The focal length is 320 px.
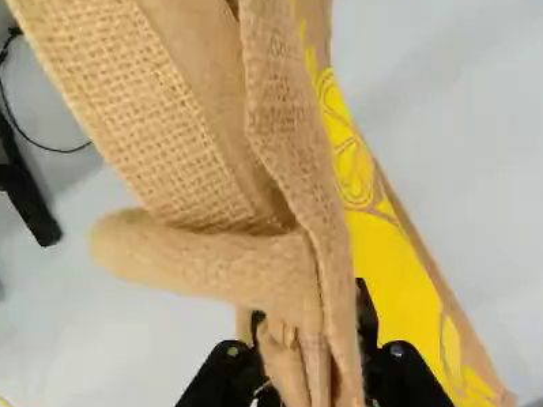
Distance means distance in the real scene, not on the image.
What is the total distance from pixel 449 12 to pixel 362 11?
185mm

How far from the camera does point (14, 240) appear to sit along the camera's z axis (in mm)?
1139

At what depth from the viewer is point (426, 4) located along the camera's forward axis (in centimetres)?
67.1

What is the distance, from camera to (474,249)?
26.12 inches

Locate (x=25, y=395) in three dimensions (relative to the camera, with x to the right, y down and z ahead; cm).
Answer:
(-83.5, 65.8, 118.3)

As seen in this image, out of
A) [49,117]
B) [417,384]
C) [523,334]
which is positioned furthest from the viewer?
[49,117]

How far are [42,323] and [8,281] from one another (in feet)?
0.606

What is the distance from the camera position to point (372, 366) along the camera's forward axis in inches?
4.68

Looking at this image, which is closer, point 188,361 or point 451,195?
point 451,195

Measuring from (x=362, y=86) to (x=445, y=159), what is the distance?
0.818ft

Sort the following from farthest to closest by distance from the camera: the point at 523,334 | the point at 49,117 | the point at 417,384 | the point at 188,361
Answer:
the point at 49,117, the point at 188,361, the point at 523,334, the point at 417,384

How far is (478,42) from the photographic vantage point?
64.0 centimetres

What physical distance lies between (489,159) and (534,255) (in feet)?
0.741

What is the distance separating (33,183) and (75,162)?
0.548ft

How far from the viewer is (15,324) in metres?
1.168

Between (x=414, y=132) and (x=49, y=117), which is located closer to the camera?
(x=414, y=132)

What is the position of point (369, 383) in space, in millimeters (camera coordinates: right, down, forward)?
(37, 68, 117)

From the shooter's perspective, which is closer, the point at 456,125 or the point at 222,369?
the point at 222,369

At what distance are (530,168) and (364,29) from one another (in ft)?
1.540

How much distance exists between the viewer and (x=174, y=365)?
95.4cm

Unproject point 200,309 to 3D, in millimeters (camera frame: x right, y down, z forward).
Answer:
(-190, 292, 911)

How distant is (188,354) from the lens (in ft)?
3.070

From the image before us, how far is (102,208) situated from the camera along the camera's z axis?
1000mm
